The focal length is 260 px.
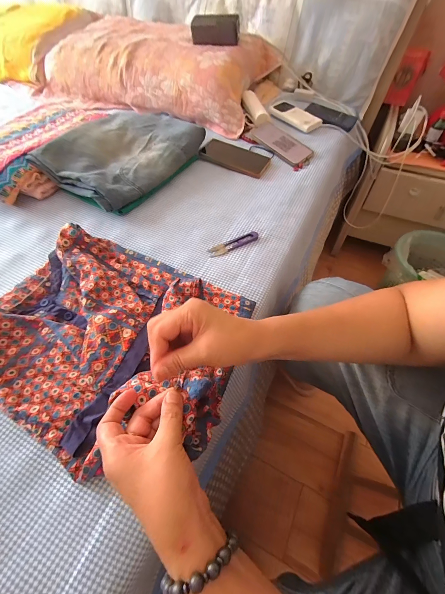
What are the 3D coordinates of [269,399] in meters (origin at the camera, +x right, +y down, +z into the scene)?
(0.149, 0.325, 0.809)

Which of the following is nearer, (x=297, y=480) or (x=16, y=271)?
(x=16, y=271)

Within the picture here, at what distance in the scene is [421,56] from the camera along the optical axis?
0.834 metres

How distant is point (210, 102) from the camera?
66.4 cm

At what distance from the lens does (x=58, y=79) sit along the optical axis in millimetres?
788

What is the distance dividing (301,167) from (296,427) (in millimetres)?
710

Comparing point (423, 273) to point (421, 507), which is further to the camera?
point (423, 273)

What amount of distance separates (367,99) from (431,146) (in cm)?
24.8

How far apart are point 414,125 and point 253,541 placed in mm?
1230

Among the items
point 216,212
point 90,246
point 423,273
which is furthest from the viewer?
point 423,273

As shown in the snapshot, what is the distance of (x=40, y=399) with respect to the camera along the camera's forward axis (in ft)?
1.031

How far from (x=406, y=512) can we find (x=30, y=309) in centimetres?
57.7

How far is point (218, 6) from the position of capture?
2.705ft

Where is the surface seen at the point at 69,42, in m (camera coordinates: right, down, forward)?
(-0.465, -0.772, 0.778)

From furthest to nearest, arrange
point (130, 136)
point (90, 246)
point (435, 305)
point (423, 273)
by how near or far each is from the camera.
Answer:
point (423, 273) > point (130, 136) > point (90, 246) > point (435, 305)

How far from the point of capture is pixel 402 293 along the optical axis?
1.065ft

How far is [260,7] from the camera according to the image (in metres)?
0.766

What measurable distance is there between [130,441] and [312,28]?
44.43 inches

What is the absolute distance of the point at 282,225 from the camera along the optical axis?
0.513m

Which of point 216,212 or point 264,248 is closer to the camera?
point 264,248

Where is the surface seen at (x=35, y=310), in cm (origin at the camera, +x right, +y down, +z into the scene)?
(-28.2, 2.1, 38.5)

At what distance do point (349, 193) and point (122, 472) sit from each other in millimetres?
1069

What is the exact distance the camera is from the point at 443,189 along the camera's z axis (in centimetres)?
77.6
